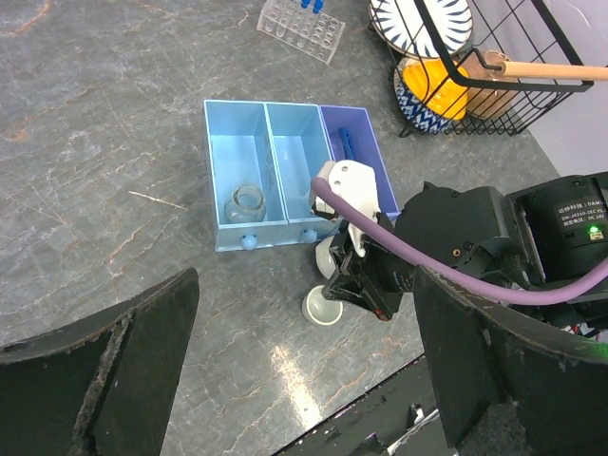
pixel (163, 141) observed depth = 48 cm
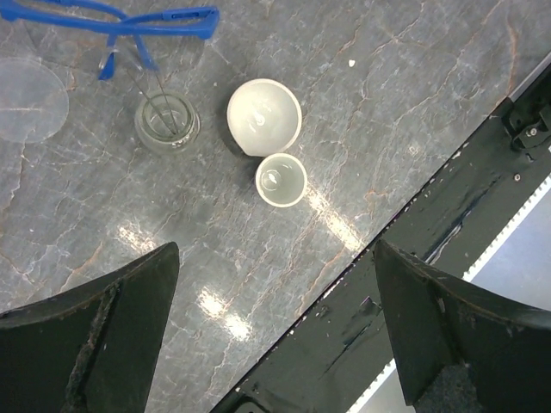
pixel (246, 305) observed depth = 32 cm
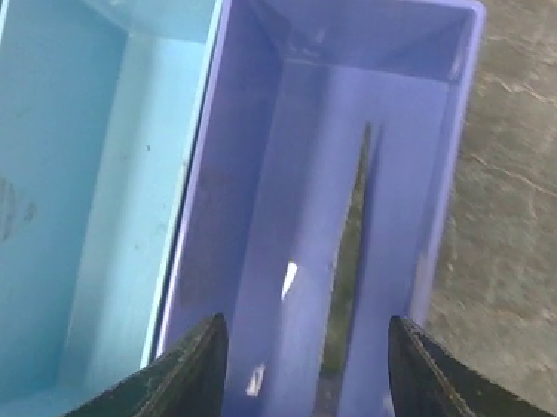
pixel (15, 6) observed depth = 20 cm
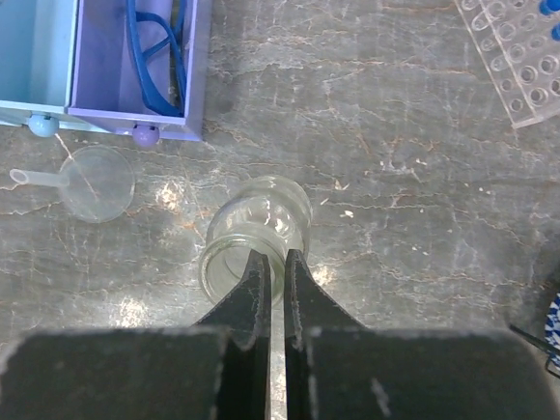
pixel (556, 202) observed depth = 32 cm
